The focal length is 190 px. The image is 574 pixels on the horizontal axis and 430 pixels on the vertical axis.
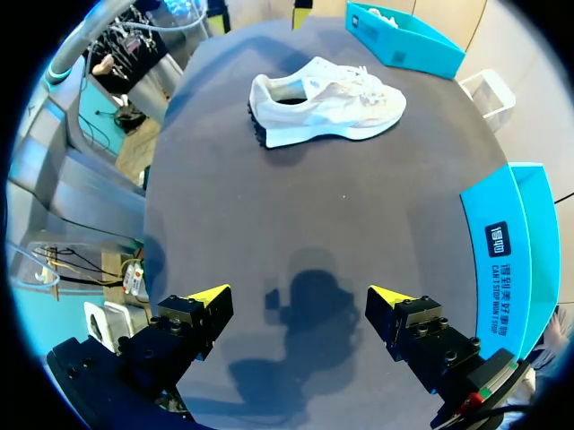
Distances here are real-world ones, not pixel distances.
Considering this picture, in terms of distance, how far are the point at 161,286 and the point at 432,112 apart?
700 millimetres

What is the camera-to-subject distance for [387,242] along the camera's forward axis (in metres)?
0.26

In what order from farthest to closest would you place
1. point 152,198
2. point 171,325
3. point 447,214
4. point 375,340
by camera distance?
point 152,198
point 447,214
point 375,340
point 171,325

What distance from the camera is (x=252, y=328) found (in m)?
0.25

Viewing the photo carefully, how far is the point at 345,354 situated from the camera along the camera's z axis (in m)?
0.23

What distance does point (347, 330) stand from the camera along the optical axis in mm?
240

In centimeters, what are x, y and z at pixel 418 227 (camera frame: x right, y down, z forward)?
(19.4, 1.1, 26.5)

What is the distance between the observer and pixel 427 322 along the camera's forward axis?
0.06m

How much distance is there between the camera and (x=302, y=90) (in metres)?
0.27

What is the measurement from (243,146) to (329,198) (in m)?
0.18

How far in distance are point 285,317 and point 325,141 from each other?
0.30 m

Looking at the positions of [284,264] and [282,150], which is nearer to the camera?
[284,264]

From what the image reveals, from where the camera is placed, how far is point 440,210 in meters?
0.27

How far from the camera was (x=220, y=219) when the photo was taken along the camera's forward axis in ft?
0.95

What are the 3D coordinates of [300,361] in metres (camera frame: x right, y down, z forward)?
(0.000, 0.218, 0.232)

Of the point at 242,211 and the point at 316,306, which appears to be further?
the point at 242,211

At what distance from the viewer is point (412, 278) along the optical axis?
24.9cm

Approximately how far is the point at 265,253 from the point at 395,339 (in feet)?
0.74

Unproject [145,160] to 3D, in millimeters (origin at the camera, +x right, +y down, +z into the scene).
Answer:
(-1473, -571, 1292)

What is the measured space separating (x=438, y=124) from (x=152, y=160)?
2.228 ft

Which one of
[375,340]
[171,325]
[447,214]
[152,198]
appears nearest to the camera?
[171,325]

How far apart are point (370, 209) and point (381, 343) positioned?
21.7 cm

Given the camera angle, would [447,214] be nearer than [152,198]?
Yes
